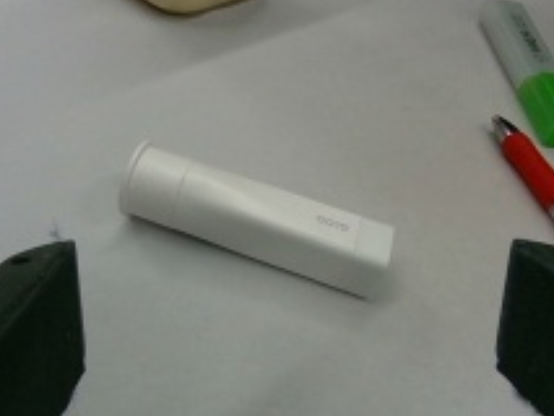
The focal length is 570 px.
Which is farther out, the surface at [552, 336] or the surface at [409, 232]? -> the surface at [409, 232]
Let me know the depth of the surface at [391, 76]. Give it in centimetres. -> around 29.1 cm
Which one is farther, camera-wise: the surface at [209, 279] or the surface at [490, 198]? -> the surface at [490, 198]
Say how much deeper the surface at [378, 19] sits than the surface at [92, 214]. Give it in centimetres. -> around 13.6 cm
